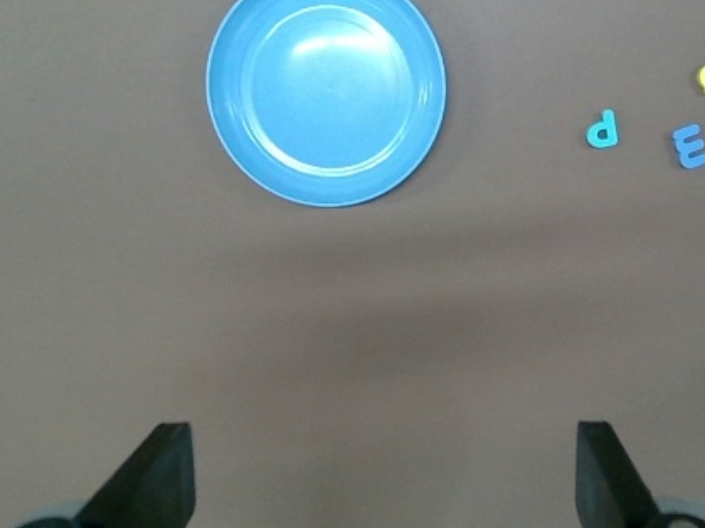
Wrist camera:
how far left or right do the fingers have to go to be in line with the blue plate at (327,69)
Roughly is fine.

I'd say 8 cm to the left.

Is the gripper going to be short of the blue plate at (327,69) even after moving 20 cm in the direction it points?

yep

